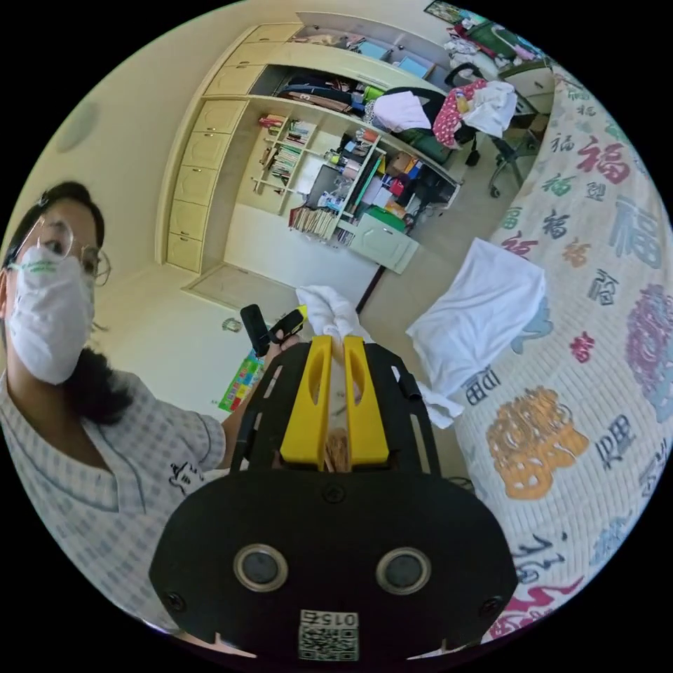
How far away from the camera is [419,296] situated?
148.7 cm

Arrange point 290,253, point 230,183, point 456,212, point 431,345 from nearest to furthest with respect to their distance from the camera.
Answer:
1. point 431,345
2. point 456,212
3. point 230,183
4. point 290,253

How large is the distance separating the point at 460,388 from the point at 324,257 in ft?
7.488

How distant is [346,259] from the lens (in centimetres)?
232.1

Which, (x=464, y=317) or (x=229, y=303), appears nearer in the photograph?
(x=464, y=317)

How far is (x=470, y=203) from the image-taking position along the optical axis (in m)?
1.090

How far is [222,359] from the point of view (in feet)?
4.345

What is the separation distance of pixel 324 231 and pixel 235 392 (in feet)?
5.036

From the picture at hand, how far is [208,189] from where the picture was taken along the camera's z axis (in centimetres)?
133.8

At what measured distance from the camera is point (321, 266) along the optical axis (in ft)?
7.811

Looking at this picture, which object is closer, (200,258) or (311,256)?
(200,258)

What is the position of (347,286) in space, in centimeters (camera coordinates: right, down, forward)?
(12.1, -71.3, 253.7)

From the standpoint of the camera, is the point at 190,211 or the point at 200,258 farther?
the point at 200,258

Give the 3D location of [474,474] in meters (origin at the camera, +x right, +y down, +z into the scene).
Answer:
(0.255, 0.249, 0.263)

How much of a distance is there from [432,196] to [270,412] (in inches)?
84.37

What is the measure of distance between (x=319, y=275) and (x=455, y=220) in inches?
67.09

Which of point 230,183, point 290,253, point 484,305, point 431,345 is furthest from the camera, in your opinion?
point 290,253

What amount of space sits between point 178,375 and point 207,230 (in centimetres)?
156.1

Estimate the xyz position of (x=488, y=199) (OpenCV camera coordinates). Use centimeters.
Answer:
(103.3, -96.8, 90.1)

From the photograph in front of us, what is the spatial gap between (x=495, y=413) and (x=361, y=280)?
2393 millimetres

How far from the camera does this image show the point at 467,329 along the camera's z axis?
389 mm

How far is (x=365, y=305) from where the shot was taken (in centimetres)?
265.6

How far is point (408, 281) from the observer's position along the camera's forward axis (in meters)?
1.725
